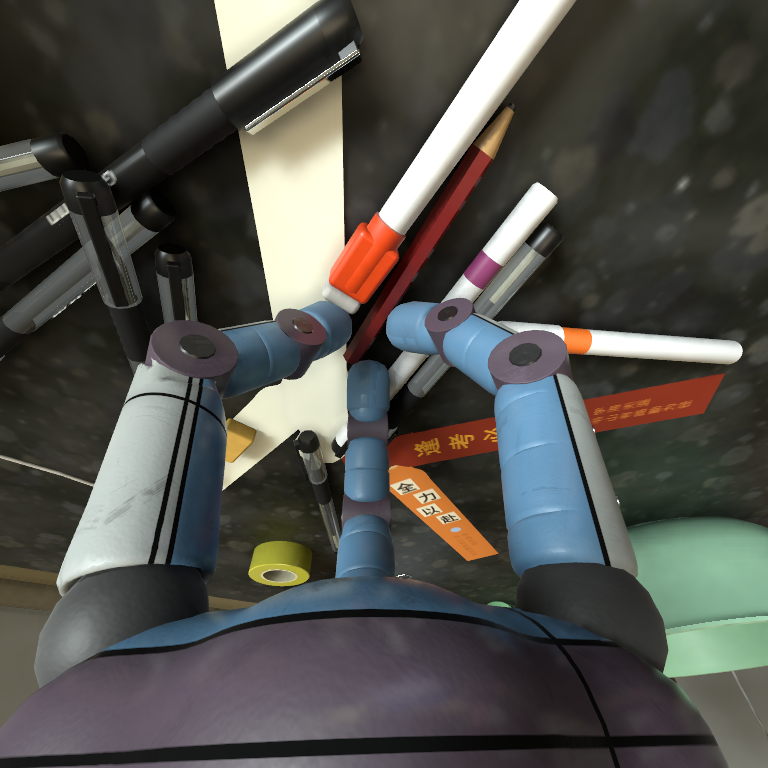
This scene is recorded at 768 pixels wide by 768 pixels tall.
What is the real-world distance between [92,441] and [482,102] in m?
0.232

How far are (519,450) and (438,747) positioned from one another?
50 mm

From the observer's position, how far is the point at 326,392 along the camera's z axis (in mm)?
163

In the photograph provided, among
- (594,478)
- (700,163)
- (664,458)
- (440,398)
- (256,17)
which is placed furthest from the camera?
(664,458)

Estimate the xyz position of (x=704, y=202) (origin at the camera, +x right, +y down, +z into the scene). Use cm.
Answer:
(10.6, -6.0, 11.2)

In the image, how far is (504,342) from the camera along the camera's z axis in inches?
3.36

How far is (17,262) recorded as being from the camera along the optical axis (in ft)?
0.361

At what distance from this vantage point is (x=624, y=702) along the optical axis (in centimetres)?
3.3

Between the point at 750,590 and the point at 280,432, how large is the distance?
294 millimetres

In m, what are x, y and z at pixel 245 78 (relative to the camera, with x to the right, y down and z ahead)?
(-0.033, -0.073, 0.081)

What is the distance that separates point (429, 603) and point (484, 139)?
0.364ft

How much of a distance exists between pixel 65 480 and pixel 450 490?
24.1 centimetres

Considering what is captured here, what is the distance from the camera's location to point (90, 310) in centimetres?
13.2

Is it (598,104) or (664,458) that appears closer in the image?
(598,104)

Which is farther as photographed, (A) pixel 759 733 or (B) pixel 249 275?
(A) pixel 759 733

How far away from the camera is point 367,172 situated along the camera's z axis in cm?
10.4

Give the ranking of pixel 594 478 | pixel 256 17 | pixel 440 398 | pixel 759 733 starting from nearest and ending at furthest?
pixel 594 478 < pixel 256 17 < pixel 440 398 < pixel 759 733

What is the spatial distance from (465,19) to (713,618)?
30.7 centimetres

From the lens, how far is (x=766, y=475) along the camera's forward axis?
0.226 m

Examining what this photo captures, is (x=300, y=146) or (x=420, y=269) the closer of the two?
(x=300, y=146)

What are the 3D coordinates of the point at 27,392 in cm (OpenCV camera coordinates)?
(-16.8, 0.4, 15.9)

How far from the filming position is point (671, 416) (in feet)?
0.600

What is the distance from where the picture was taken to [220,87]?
0.272 ft
